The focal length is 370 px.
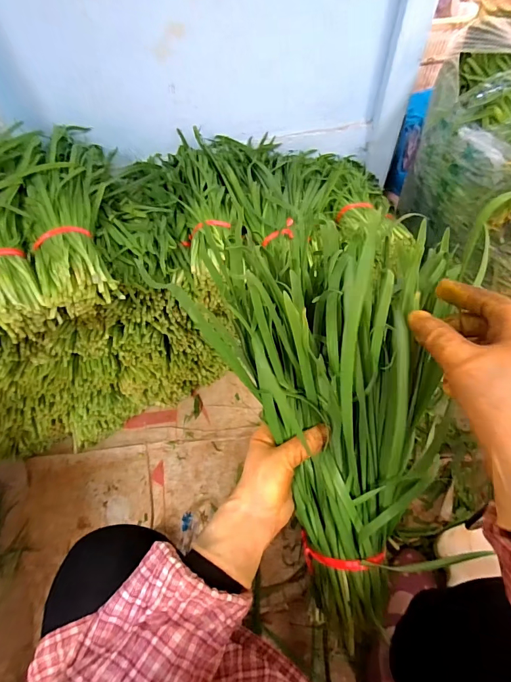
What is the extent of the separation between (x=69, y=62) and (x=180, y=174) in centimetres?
27.1

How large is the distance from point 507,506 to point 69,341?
0.706 metres

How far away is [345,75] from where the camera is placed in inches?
31.13

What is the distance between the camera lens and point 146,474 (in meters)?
0.818

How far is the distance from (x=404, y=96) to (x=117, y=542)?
986 mm

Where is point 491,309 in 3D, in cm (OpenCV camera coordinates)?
(17.9, -2.4, 28.2)

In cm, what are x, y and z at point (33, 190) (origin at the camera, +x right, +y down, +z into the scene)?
(-35.9, -24.4, 60.0)

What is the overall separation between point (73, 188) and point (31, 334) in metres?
0.248

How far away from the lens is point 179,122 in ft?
2.679

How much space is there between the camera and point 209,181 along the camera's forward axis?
0.744 metres

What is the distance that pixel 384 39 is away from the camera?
76.4 centimetres

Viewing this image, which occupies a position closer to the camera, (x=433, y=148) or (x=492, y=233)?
(x=492, y=233)

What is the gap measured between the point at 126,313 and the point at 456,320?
1.921ft

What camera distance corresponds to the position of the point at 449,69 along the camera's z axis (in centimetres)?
72.9

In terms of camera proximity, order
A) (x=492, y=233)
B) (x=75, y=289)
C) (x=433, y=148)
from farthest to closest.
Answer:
(x=433, y=148)
(x=492, y=233)
(x=75, y=289)

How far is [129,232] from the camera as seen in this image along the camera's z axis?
2.087 feet

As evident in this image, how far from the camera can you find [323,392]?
1.182 feet

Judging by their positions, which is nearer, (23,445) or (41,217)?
(41,217)

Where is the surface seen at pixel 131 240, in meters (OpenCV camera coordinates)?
(-0.210, -0.169, 0.627)

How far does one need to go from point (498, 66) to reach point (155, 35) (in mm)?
644

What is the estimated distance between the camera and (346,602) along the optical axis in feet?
1.273

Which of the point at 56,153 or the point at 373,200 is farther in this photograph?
the point at 373,200

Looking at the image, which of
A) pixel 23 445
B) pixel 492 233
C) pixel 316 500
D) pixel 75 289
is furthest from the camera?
pixel 23 445
